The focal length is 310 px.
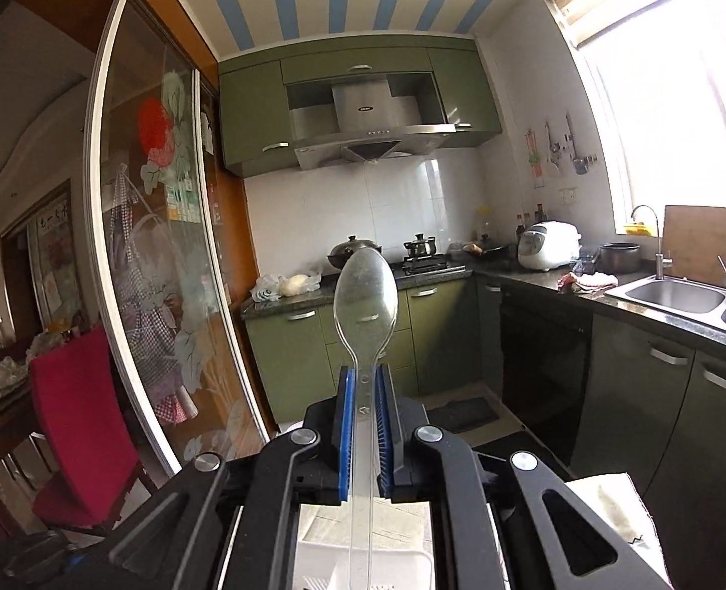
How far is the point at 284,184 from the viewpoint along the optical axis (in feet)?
6.38

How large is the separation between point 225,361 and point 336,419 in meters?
1.34

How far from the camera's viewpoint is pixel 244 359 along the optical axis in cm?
145.5

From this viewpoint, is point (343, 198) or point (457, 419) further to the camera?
point (343, 198)

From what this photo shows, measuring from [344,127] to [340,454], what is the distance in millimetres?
1868

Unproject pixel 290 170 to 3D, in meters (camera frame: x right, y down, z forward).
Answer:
(-0.486, -0.844, 1.933)

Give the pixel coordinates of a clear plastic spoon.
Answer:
(366,293)

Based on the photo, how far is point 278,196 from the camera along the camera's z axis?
1955 millimetres

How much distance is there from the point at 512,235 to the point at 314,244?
1.31 m

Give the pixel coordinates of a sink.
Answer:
(682, 298)

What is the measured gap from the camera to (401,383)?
169.0 centimetres

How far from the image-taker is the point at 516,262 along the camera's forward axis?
4.894 feet

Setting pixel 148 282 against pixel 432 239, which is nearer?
pixel 148 282

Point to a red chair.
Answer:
(83, 423)

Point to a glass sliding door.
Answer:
[153, 273]

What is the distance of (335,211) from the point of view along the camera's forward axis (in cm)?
200.7

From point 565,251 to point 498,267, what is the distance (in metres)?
0.40

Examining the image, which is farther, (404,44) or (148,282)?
(404,44)

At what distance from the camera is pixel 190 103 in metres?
1.11

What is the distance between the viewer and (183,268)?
1.01 m

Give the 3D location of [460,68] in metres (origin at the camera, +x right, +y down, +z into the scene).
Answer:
(0.636, -1.485, 1.533)
